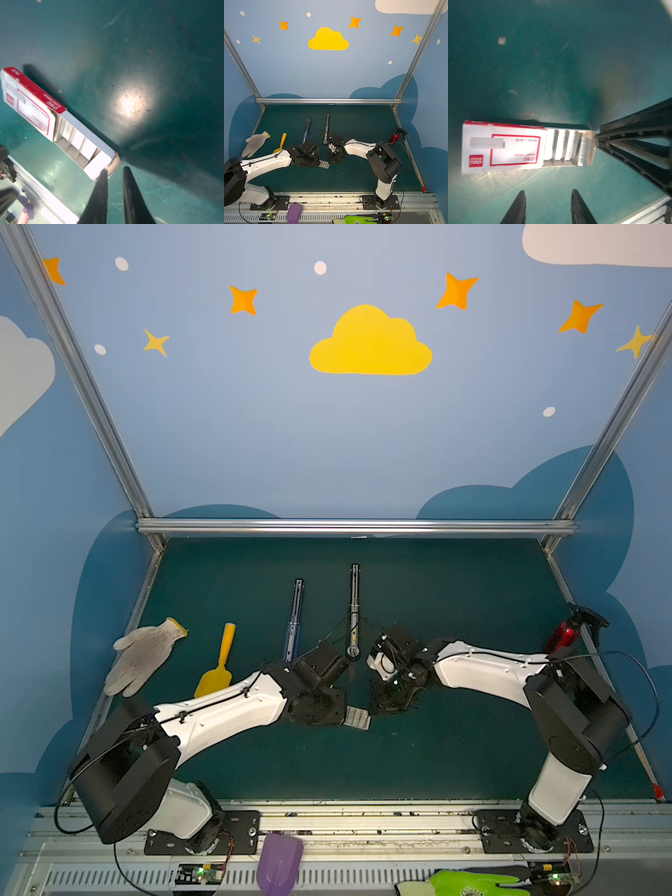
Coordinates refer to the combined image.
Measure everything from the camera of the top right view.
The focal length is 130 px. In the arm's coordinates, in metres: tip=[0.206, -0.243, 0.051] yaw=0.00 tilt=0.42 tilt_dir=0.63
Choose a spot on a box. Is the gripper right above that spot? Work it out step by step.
Box: pixel (503, 149)
Going straight down, the gripper lands at: (536, 166)
Offset right in the image ≈ -0.029 m
Offset up in the image ≈ 0.022 m
Image right, in the arm's axes = (cos(yaw), sin(yaw)) = (cos(0.00), sin(0.00)) = (1.000, 0.000)
Image up, in the arm's axes = (-sin(yaw), cos(yaw)) = (0.000, 1.000)
Move = offset right × image right + offset up × image up = -0.029 × (1.000, 0.000) + 0.022 × (0.000, 1.000) = (-0.029, 0.022) m
Target = tip + move = (0.206, -0.243) + (-0.029, 0.022) = (0.177, -0.221) m
Distance to move = √((-0.029)² + 0.022²) = 0.036 m
Lined up (within 0.02 m)? 0.036 ≥ 0.02, so no
